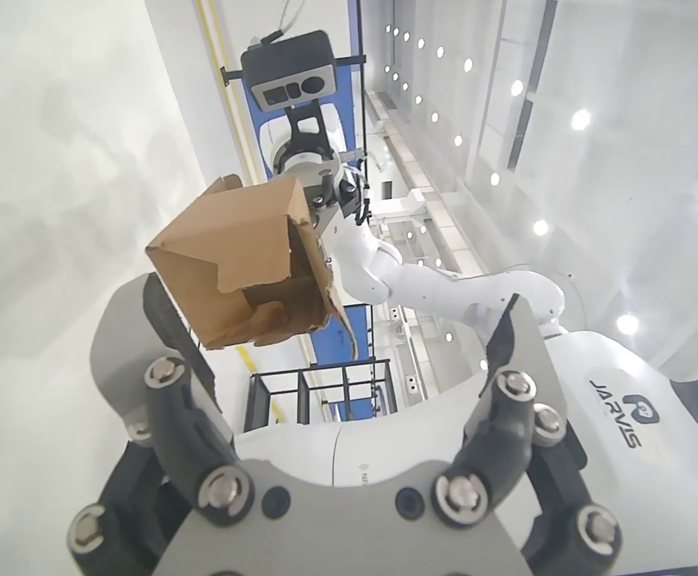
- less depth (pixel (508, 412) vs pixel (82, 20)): Pixel (508, 412).
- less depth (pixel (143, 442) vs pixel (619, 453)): Pixel (143, 442).
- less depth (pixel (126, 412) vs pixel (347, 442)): Pixel (126, 412).
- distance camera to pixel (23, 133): 21.4 centimetres.
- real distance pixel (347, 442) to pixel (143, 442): 38.8 centimetres.
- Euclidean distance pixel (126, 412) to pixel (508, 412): 9.6 centimetres.
